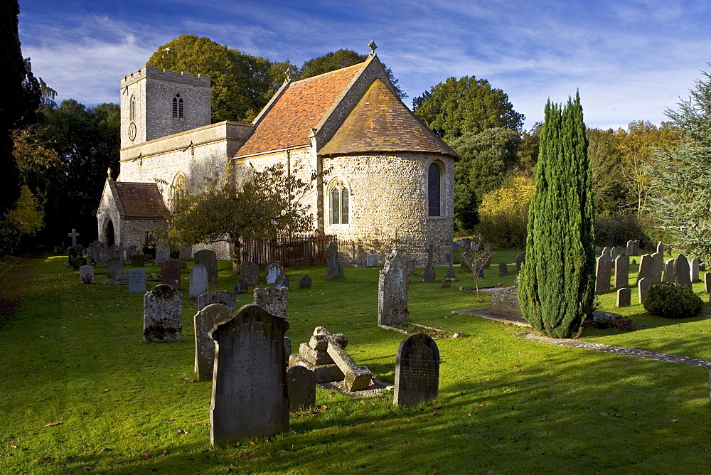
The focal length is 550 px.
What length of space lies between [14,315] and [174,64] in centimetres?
3961

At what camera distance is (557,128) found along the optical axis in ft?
32.4

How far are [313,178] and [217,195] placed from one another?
5.17m

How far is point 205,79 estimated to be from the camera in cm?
3897

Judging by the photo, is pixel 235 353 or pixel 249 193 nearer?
pixel 235 353

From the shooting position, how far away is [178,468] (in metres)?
4.88

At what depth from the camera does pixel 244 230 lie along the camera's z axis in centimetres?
1928

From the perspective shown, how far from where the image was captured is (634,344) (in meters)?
9.38

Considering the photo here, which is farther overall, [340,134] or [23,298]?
[340,134]

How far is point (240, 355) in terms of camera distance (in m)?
5.23

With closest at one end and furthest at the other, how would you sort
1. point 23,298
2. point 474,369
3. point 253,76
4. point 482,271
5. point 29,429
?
point 29,429, point 474,369, point 23,298, point 482,271, point 253,76

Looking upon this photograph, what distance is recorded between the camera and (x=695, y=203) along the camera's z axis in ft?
58.9

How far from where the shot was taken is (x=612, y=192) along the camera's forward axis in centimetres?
3756

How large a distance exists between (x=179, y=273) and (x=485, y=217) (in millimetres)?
25784

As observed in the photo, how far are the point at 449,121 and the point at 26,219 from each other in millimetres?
39038

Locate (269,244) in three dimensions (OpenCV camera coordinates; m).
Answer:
(-3.51, 0.31, 22.36)

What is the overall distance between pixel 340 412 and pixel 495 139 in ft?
139

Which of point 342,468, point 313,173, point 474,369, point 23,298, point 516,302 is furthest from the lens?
point 313,173

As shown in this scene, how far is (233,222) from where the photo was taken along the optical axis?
1912 centimetres

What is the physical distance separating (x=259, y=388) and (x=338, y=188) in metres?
19.3

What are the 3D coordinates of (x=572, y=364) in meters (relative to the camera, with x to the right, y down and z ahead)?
(3.26, 1.91, 8.21)

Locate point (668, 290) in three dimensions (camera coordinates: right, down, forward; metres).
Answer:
(6.70, 1.13, 11.69)

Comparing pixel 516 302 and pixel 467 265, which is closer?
pixel 516 302
